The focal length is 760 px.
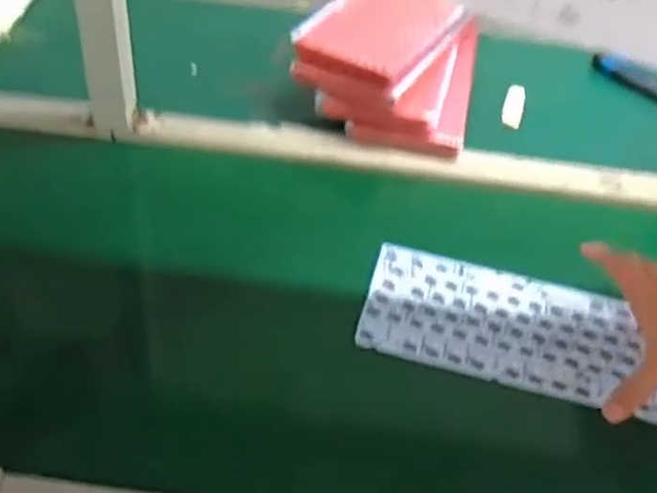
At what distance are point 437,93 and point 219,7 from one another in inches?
12.24

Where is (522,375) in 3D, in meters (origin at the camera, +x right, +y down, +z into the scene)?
(0.160, 0.107, 0.626)

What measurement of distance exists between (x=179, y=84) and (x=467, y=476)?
558 millimetres

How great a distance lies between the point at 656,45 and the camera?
0.853 feet

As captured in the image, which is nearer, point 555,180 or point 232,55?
point 555,180

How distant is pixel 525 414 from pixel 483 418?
3.9 centimetres

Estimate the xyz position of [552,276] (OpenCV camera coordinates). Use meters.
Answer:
(0.287, 0.038, 0.975)

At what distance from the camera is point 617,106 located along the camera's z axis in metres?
0.97

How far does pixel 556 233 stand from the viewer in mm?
973

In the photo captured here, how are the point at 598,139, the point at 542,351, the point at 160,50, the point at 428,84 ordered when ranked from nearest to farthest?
the point at 542,351, the point at 428,84, the point at 160,50, the point at 598,139

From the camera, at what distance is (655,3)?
252 millimetres

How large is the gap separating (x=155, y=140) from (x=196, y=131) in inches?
1.89

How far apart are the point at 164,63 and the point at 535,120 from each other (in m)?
0.48

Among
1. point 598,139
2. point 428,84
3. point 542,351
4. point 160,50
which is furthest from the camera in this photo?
point 598,139

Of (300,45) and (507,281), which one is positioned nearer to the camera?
(507,281)

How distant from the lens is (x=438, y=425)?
27.14 inches

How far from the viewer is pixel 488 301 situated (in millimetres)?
686

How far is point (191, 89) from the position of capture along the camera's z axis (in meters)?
0.93

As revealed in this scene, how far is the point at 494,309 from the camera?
0.68 m

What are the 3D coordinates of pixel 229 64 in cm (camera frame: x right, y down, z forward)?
(-12.5, -23.0, 96.0)

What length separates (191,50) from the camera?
3.018 feet

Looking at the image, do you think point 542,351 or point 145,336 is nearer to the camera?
point 542,351

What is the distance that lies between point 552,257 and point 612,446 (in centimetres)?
34.4
